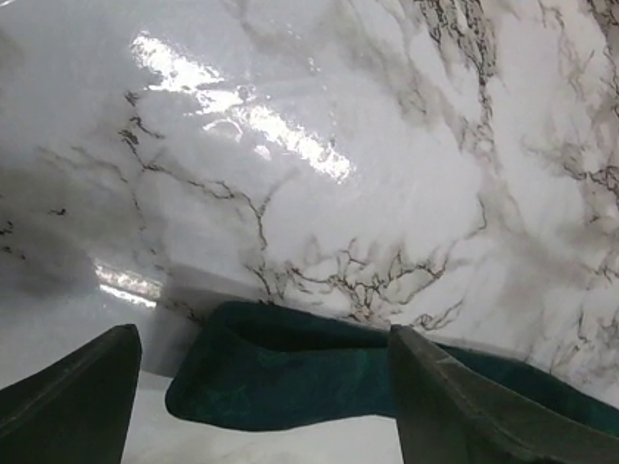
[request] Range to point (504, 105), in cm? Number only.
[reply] 22.9
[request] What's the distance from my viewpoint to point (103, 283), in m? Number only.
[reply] 0.161
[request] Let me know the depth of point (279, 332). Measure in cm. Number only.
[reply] 20.0
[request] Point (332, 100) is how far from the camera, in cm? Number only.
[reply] 18.4
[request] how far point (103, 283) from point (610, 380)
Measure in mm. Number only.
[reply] 347
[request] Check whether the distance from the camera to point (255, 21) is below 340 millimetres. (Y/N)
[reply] Y
